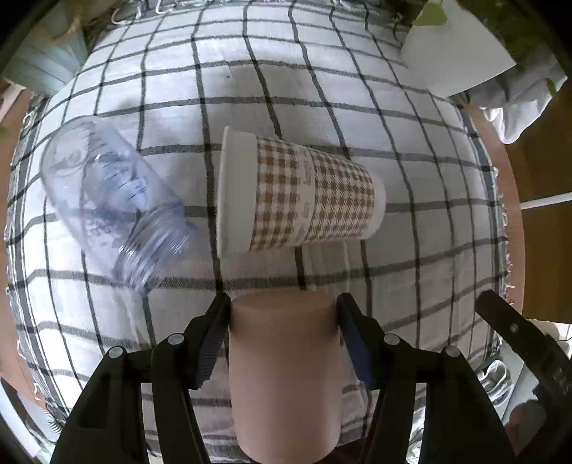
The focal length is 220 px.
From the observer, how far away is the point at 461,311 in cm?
19.1

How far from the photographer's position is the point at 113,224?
0.444 feet

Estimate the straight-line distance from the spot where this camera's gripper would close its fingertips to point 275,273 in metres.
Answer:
0.029

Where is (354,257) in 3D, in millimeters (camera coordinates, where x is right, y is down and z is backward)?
(56, 12, -168)

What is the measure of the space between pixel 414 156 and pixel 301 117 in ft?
0.406

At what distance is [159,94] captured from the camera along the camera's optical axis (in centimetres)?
14.7

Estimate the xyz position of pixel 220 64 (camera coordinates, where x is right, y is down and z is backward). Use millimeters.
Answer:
(-63, -177, -158)

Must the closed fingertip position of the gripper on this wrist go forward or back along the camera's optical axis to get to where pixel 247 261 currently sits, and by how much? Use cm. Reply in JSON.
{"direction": "forward", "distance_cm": 2.3}

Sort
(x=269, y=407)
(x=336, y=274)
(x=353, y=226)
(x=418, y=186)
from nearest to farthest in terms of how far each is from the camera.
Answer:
(x=269, y=407) → (x=353, y=226) → (x=336, y=274) → (x=418, y=186)

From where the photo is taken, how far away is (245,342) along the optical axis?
0.313 feet

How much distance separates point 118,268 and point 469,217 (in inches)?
13.35

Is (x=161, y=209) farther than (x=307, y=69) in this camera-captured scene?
No

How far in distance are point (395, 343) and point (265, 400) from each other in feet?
0.215

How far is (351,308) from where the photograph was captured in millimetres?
96

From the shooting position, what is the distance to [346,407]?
0.159 m

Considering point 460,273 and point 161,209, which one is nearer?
point 161,209

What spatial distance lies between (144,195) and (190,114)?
102 mm

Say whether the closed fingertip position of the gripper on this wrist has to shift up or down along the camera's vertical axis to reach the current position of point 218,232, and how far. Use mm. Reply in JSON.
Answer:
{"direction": "up", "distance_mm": 39}

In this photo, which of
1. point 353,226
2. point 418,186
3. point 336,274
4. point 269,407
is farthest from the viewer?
point 418,186

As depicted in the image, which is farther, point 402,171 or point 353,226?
point 402,171

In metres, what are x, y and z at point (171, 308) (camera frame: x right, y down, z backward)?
(-0.083, 0.049, -0.142)

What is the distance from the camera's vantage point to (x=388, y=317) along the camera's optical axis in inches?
6.73

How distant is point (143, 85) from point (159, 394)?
9.81 inches

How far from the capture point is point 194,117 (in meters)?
0.153

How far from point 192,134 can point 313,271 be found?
146 millimetres

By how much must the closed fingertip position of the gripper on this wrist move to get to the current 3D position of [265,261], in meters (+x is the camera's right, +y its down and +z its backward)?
(-0.013, -0.021, -0.025)

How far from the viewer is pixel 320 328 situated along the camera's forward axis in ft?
0.320
